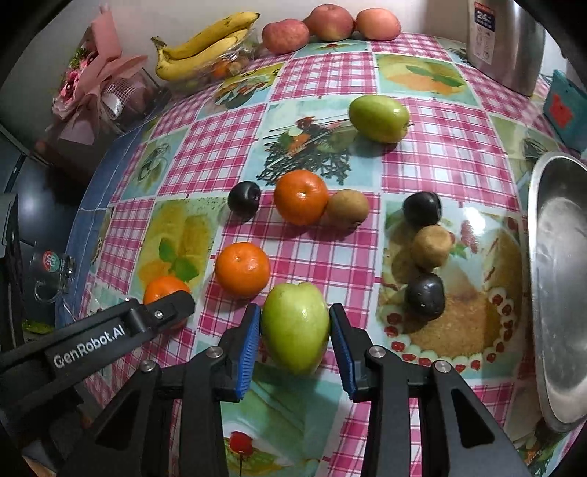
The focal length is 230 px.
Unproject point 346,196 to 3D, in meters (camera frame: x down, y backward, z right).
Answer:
(-0.033, -0.128, 0.032)

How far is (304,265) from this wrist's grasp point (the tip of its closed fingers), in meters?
0.04

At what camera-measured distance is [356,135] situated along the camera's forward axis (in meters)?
0.17

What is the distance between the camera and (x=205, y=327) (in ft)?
0.52

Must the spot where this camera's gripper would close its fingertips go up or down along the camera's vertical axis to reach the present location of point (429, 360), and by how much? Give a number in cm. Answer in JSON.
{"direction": "down", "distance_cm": 2.8}

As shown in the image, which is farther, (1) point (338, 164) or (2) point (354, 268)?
(1) point (338, 164)

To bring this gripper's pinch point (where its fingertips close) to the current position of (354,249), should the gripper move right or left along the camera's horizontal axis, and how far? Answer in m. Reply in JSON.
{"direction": "right", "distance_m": 0.038}

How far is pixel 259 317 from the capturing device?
0.365 feet

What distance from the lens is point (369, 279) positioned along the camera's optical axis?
0.433ft

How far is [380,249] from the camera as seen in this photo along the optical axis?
0.444ft

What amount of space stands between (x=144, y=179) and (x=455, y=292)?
1.218ft

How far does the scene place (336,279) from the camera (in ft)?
0.46

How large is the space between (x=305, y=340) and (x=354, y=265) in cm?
5.9

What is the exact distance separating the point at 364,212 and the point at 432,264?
0.05 metres

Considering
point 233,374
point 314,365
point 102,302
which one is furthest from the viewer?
point 102,302

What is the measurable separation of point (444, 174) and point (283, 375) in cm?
18.1

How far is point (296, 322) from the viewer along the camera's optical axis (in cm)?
10.3

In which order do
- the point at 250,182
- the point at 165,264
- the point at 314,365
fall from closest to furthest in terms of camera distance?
the point at 314,365
the point at 250,182
the point at 165,264

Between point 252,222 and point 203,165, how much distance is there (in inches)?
4.14

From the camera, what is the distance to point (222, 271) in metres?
0.13

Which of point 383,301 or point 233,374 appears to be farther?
point 383,301

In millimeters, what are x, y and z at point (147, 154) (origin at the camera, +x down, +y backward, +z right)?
(-160, -287, -237)

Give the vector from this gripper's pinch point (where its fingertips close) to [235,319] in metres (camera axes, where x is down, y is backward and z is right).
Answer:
(0.011, -0.023, -0.041)

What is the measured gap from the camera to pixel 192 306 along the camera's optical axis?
0.14 meters

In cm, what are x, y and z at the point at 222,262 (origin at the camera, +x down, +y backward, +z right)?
(0.6, -13.4, -4.3)

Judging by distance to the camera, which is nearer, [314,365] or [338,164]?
[314,365]

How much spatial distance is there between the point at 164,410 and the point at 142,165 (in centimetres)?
35.6
